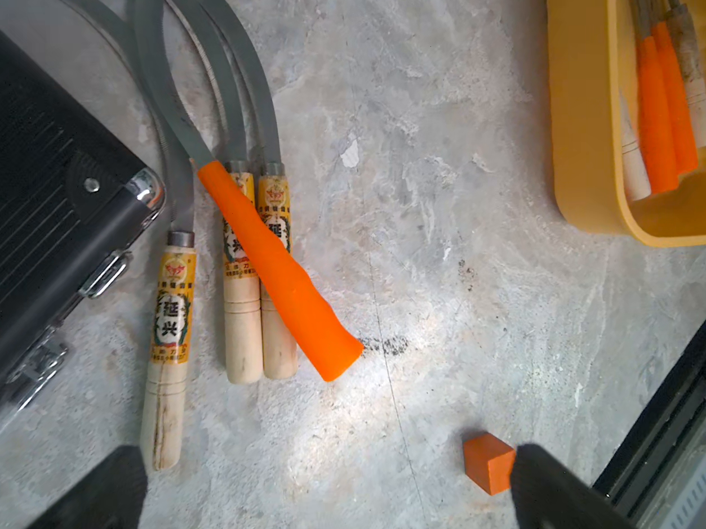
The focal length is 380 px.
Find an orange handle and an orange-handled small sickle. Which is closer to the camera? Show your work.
Orange handle: at (331, 348), depth ~ 23.3 cm
Orange-handled small sickle: at (655, 128), depth ~ 38.4 cm
Comparison: 23.3 < 38.4
Closer to the camera: orange handle
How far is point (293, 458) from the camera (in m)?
0.28
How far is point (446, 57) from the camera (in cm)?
31.5
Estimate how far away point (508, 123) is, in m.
0.34
